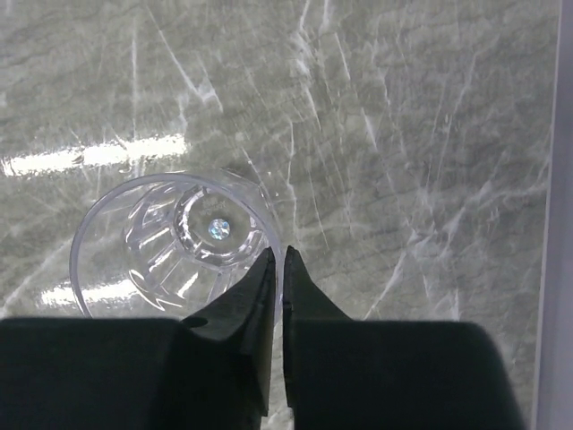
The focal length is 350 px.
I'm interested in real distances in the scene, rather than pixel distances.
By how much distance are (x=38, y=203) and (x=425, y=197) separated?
24.2cm

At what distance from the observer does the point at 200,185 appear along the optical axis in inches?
8.47

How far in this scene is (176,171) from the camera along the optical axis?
0.214 meters

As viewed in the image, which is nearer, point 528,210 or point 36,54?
point 36,54

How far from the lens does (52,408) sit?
29mm

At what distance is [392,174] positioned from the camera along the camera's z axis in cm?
21.6

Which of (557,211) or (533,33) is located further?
(557,211)

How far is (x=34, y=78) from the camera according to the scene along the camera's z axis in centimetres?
20.0

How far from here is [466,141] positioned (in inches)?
8.36

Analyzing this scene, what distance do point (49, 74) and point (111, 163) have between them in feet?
0.193

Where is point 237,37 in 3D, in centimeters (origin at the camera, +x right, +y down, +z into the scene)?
(-3.1, -9.9, 19.7)

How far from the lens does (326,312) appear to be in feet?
0.264

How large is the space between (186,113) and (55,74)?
3.05 inches

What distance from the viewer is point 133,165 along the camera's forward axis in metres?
0.213

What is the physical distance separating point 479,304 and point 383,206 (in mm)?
98

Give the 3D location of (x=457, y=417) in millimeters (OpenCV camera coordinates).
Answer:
(13, 17, 28)

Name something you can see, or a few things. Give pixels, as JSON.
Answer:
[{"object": "glass", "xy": [175, 246]}]

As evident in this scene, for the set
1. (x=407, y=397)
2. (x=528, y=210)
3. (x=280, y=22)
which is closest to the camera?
(x=407, y=397)
